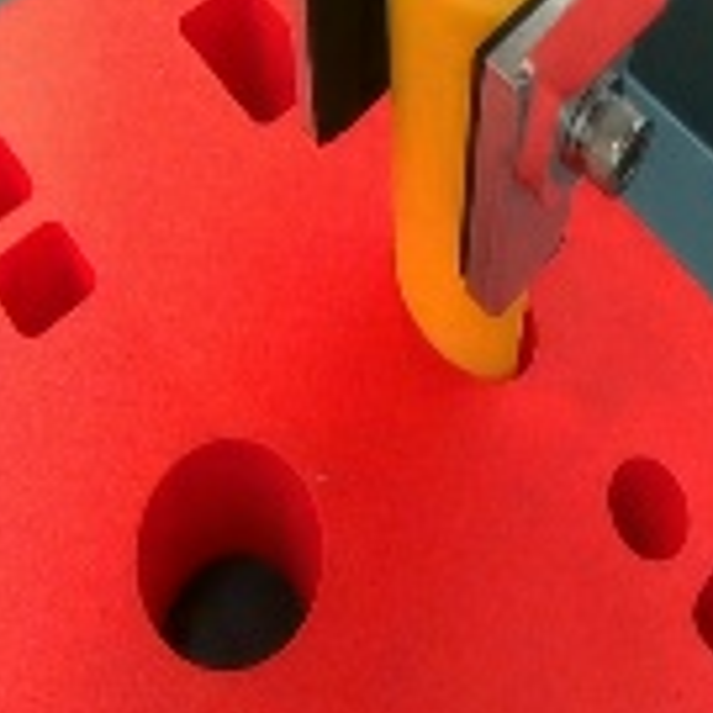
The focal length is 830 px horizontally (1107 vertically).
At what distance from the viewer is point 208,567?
7.98 inches

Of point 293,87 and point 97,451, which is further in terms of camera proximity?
point 293,87

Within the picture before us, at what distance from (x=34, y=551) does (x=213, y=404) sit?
0.04 metres

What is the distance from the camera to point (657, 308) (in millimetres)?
196

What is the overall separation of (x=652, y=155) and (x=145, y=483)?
0.20 meters

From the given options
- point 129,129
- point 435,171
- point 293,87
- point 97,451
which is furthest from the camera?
point 293,87

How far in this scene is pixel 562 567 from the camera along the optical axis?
16.7 cm

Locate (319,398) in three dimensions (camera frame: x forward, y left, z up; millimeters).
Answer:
(176, 8, -7)

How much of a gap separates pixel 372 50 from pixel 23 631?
0.332 feet

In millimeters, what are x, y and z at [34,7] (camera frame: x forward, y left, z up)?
(211, 82, 67)

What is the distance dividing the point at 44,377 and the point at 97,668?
0.05 metres

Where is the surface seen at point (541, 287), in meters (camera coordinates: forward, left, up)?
(0.194, -0.044, 0.012)

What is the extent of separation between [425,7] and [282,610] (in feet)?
0.40

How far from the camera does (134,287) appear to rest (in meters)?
0.18

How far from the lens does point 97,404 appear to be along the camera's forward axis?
6.70 inches

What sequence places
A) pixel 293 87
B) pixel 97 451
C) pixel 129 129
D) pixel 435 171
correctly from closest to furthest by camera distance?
1. pixel 435 171
2. pixel 97 451
3. pixel 129 129
4. pixel 293 87

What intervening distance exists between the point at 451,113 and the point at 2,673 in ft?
0.35

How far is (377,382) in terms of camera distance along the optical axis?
0.18 meters

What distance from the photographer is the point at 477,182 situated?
0.12 meters

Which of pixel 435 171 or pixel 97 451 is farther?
pixel 97 451

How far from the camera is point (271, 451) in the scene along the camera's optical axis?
0.17 metres

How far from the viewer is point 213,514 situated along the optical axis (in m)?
0.19

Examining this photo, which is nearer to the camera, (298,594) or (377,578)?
(377,578)
